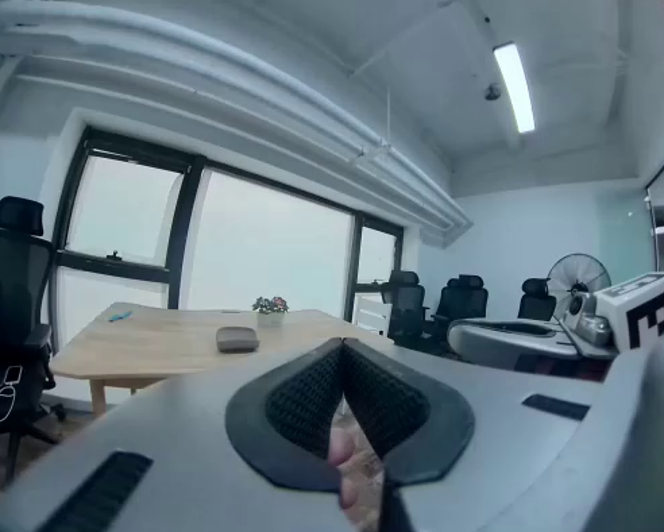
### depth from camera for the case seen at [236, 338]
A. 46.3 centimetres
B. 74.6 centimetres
B.

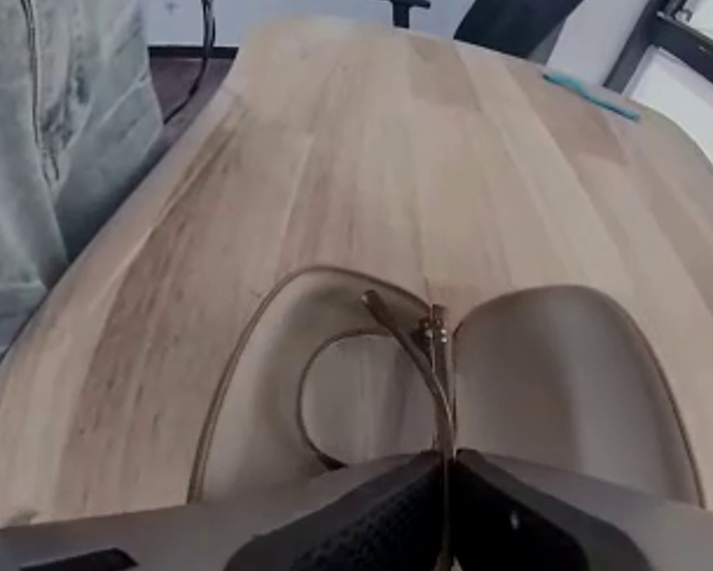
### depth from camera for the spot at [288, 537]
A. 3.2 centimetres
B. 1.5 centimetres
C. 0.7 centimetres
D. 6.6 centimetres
D.

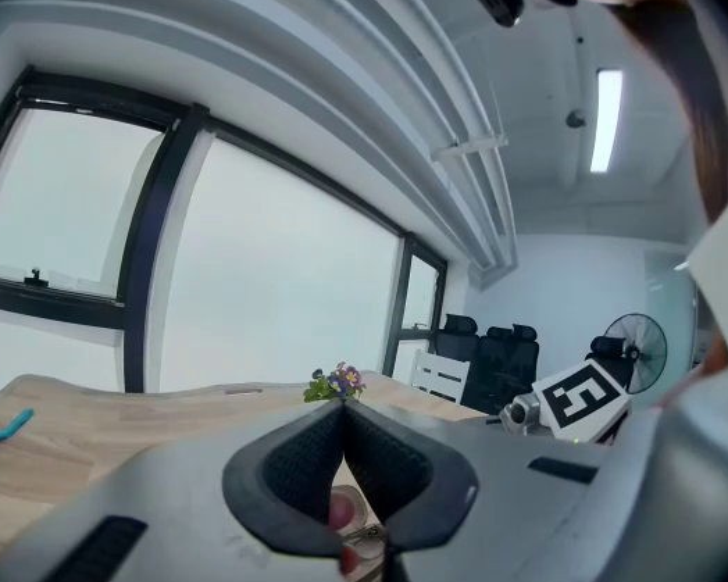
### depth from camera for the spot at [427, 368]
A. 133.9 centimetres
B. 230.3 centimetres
A.

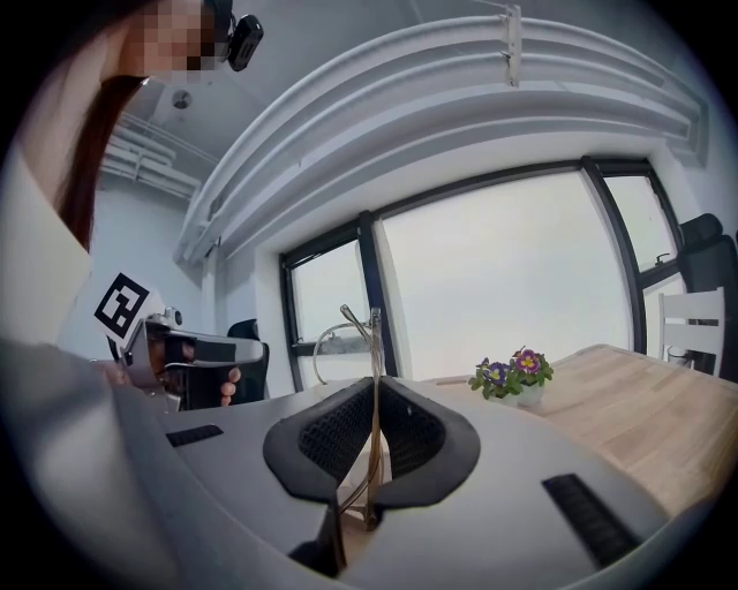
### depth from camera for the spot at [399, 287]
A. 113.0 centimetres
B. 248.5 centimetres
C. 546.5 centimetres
A.

